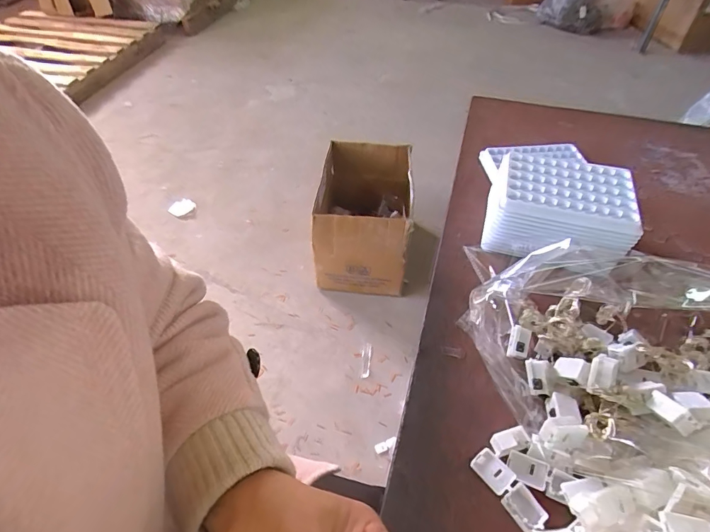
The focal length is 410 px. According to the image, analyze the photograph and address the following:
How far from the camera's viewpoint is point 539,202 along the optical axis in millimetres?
407

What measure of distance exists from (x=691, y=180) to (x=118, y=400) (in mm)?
665

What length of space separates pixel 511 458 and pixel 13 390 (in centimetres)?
31.0

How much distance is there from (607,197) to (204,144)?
6.104 feet

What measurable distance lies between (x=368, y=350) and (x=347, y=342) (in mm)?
65

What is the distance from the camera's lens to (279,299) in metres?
1.286

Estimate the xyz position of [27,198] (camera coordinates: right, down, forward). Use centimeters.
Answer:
(-15.5, -3.2, 19.4)

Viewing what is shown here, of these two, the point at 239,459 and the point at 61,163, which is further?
the point at 239,459

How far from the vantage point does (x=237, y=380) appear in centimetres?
31.3

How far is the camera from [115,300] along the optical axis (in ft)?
0.722

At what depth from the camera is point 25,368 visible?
176mm

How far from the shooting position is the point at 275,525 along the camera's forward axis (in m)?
0.224

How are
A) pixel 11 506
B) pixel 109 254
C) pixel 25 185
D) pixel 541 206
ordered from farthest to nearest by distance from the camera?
pixel 541 206
pixel 109 254
pixel 25 185
pixel 11 506

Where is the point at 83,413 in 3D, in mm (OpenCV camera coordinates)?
(-132, 72, 200)

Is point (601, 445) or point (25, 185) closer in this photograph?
point (25, 185)

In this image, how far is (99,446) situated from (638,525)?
31.5 centimetres

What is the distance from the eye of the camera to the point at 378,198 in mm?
1453

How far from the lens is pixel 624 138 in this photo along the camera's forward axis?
63.1cm

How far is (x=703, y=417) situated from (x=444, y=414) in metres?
0.173

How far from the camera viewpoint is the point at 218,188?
165.9 centimetres

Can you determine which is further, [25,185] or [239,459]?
[239,459]

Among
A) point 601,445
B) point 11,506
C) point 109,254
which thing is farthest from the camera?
point 601,445

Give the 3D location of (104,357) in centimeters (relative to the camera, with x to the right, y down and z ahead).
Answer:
(-13.0, 4.7, 21.2)
